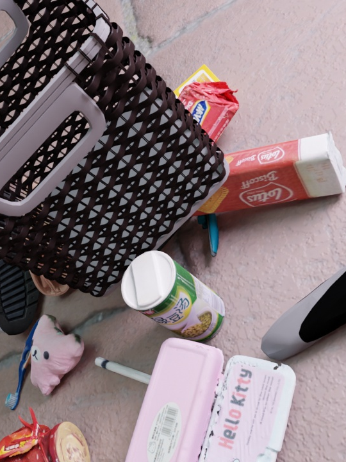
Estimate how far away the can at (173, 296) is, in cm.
65.6
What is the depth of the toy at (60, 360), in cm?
77.8
